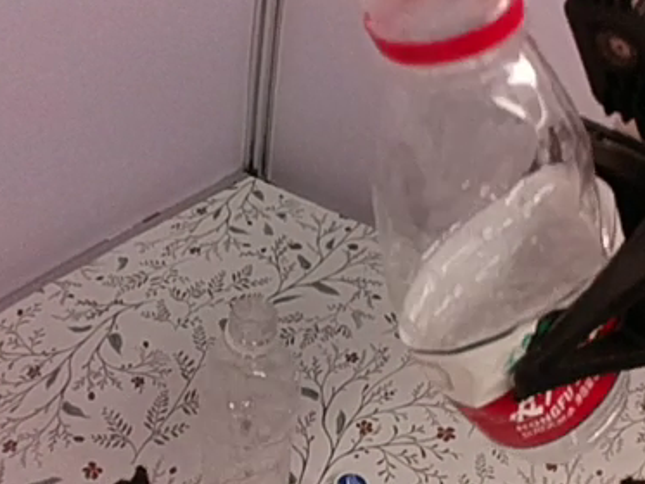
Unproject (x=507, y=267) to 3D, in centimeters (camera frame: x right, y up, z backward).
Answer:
(4.7, -0.7, -14.6)

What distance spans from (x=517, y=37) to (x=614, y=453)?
53.1cm

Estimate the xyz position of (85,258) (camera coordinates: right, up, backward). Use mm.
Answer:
(-291, -21, -687)

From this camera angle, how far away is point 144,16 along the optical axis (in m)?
0.644

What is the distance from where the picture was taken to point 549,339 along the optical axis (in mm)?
169

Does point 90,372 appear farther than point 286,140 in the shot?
No

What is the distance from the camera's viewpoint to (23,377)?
0.512m

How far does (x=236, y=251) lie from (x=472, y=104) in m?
0.629

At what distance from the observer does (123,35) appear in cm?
63.2

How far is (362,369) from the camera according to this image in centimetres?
58.0

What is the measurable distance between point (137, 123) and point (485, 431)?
2.034 ft

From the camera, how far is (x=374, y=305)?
0.669 m

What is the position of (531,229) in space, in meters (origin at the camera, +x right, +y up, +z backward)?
(0.052, 0.003, -0.141)

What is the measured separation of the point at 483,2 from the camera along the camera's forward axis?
9.6 cm

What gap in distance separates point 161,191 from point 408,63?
73.0cm

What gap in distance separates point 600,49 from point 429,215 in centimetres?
8.2

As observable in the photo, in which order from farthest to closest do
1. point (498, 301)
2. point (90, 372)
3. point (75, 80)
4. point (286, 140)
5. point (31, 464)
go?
point (286, 140) > point (75, 80) > point (90, 372) > point (31, 464) > point (498, 301)

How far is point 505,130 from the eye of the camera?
0.120 m

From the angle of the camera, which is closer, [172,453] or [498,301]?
[498,301]

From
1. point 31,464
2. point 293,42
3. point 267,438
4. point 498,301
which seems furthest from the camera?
point 293,42

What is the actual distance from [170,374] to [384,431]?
0.209 meters

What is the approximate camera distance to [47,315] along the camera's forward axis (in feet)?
1.928

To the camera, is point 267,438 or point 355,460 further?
point 355,460
